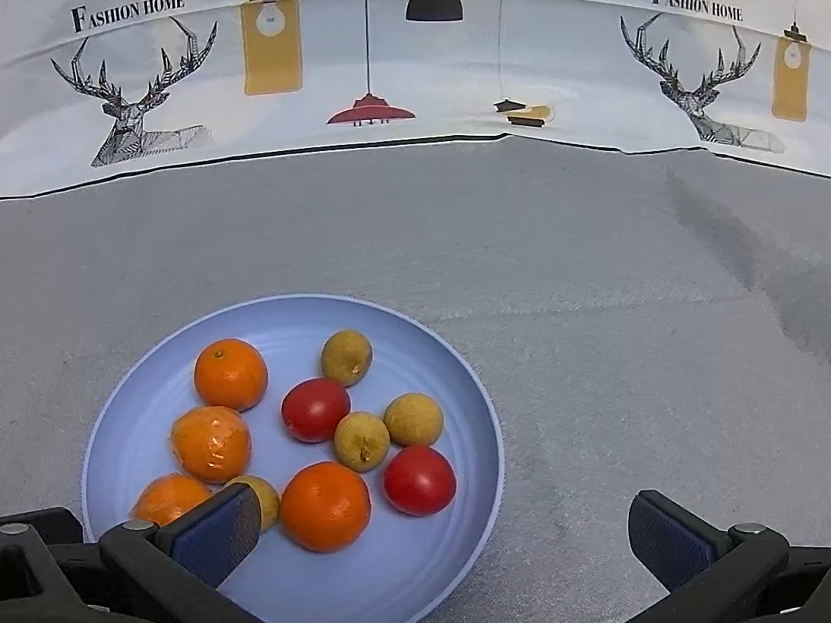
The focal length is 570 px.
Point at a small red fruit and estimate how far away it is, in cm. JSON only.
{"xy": [418, 478], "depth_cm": 24.2}
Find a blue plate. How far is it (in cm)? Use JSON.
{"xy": [359, 594], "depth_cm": 22.4}
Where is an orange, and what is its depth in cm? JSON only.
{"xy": [326, 501], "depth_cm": 22.5}
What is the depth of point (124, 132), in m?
0.48
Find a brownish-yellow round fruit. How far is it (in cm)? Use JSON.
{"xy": [359, 444], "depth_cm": 25.6}
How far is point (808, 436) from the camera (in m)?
0.29
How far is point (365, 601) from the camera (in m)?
0.22
